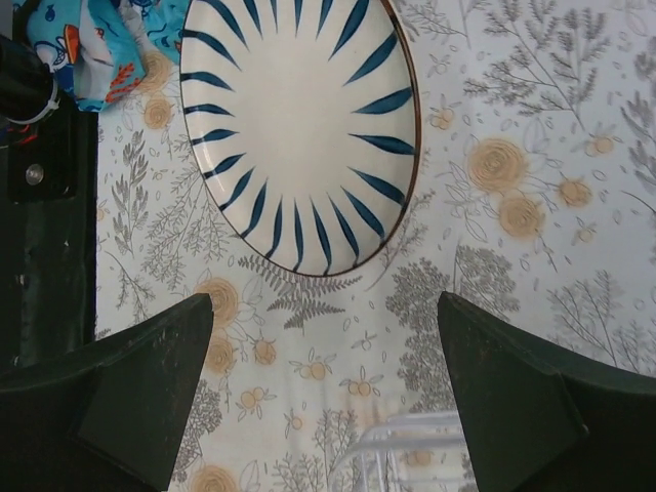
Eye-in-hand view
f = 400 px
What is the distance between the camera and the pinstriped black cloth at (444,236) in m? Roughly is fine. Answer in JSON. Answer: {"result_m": null}
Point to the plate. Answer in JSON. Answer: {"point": [298, 123]}
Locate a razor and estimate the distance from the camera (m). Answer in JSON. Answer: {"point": null, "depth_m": null}
